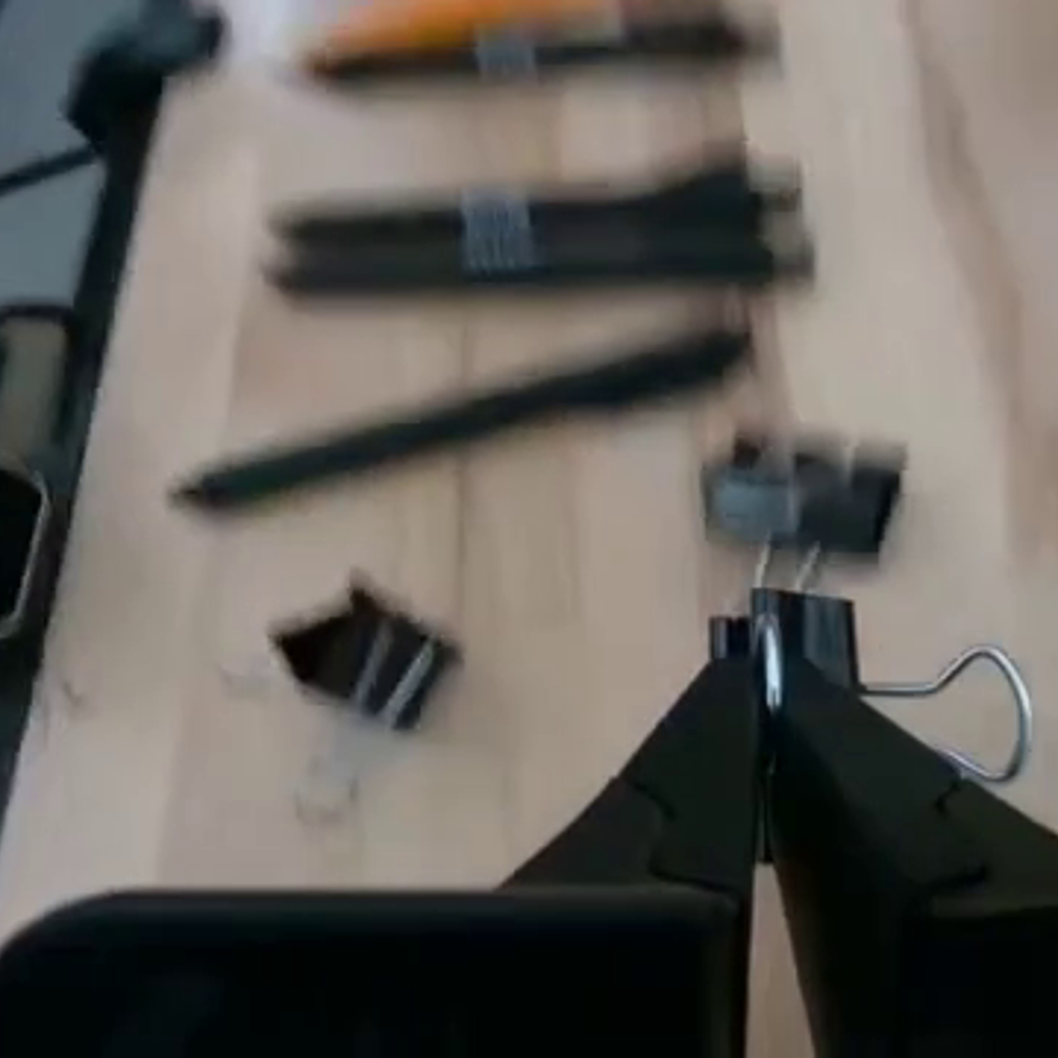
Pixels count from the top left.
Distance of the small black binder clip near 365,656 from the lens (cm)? I'd say 16.5 centimetres.
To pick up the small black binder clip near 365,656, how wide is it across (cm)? 1.7 centimetres
